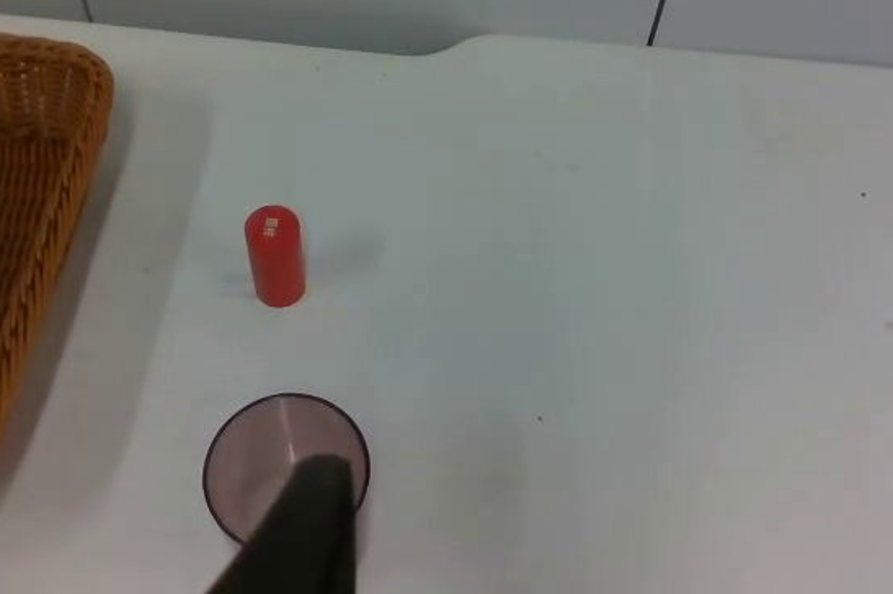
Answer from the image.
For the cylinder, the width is 1 in.
